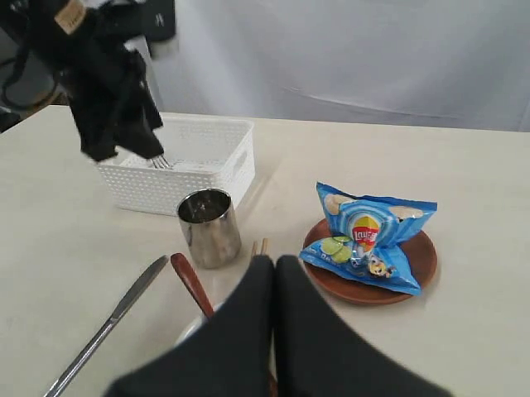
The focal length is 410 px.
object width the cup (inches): 2.4
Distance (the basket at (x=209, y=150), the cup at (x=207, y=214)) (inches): 8.5
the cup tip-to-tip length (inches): 3.9
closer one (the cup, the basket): cup
